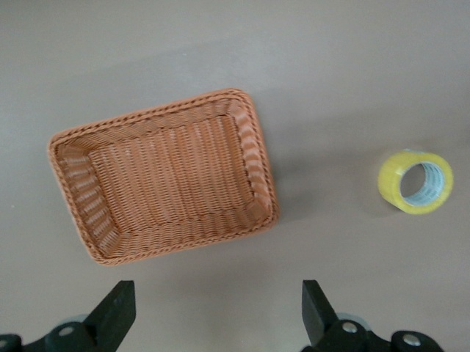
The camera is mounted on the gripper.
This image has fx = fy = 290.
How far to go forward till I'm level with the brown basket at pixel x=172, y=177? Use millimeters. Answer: 370
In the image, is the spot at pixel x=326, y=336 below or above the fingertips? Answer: below
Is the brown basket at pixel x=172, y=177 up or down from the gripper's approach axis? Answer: up
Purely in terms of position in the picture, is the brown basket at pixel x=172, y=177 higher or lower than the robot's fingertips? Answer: higher
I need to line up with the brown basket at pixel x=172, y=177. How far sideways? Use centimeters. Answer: 11 to the left
